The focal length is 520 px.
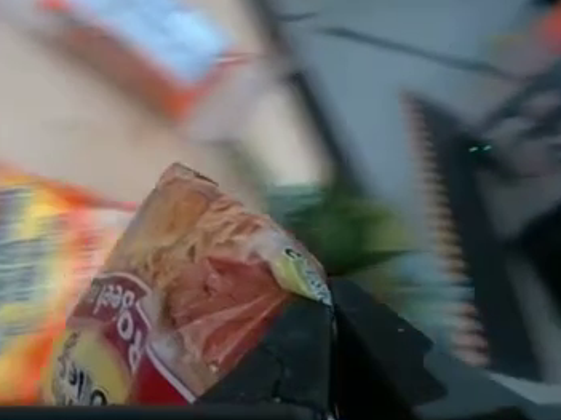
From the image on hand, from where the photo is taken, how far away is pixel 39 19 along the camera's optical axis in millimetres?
401

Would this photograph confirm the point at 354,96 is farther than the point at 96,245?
Yes

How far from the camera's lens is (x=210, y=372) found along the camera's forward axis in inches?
4.09

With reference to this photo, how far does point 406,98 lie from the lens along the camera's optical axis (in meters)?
2.638

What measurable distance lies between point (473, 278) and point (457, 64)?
1719mm

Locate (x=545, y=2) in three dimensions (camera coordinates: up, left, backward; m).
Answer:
(1.737, -2.214, -4.322)

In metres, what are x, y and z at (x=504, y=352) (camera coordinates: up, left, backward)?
(-0.529, -0.830, -1.926)

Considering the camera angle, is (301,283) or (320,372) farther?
(301,283)

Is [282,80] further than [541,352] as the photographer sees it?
No

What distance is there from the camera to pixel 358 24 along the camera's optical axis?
2.796 meters

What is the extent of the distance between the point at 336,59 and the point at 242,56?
2.016 metres

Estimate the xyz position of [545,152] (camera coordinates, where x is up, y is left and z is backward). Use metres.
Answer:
(0.306, -1.407, -2.754)

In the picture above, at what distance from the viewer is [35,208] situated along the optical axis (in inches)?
11.46

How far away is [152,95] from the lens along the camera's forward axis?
0.419 meters

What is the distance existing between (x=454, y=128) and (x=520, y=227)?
2.022ft

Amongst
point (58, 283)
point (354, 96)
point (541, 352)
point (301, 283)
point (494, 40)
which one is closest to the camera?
point (301, 283)

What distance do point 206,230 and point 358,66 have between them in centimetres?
255.6

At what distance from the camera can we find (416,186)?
87.68 inches

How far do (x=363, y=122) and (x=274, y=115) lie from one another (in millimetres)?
1828

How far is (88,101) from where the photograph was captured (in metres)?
0.396

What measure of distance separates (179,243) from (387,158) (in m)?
2.166

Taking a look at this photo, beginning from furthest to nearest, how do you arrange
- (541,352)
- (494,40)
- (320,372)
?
(494,40)
(541,352)
(320,372)

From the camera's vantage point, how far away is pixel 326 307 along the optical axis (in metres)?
0.090
